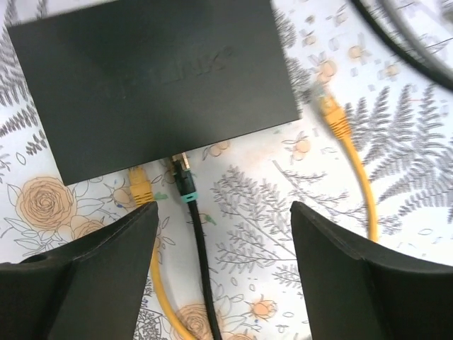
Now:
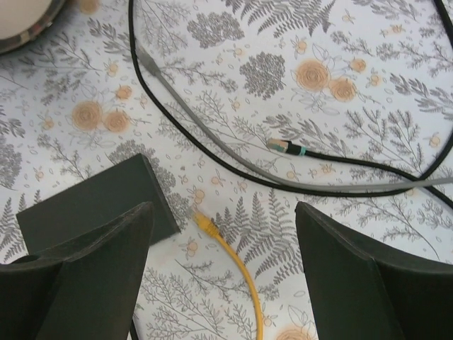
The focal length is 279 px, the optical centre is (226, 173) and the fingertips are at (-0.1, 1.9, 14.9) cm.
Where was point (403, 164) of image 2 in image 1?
out of view
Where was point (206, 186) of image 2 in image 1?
[340, 59]
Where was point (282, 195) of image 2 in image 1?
[441, 97]
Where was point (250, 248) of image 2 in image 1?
[381, 163]
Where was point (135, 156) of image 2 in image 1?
out of view
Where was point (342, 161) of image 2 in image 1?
out of view
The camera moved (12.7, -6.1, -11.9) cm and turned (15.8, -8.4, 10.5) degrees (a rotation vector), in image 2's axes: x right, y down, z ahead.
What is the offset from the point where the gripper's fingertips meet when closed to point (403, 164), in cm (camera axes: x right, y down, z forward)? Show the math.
In image 1: out of view, so can't triangulate
Depth: about 31.8 cm
Right of the camera: about 20.4 cm
Down from the camera: about -1.0 cm
From the fingertips = (right, down, depth) - fingertips = (20.4, -1.0, 31.8) - (-0.1, 1.9, 14.9) = (20.5, -2.9, 16.9) cm
Between the fingers? no
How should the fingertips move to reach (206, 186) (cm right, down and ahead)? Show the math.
In image 1: (340, 59)
Lens distortion: small
Without the rotation = (340, 59) rotated by (-15.8, 8.4, -10.5) degrees = (363, 115)
Disparity in x = 363 - 206 = 157 px
Pixels from centre = 363 - 226 = 137 px
Depth = (focal length * move right - pixels from centre * move ahead) / disparity = (279 * 12.7 - 137 * (-11.9)) / 157 = (3543.3 - (-1630.3)) / 157 = 5173.6 / 157 = 33.0 cm
Right of the camera = (x - centre x) * depth / focal length = (206 - 226) * 33.0 / 279 = -2.4 cm
Down from the camera = (y - centre y) * depth / focal length = (186 - 173) * 33.0 / 279 = 1.5 cm
From the fingertips = (right, down, depth) - fingertips = (-2.4, 1.5, 33.0) - (-0.1, 1.9, 14.9) = (-2.3, -0.4, 18.1) cm
Between the fingers? no
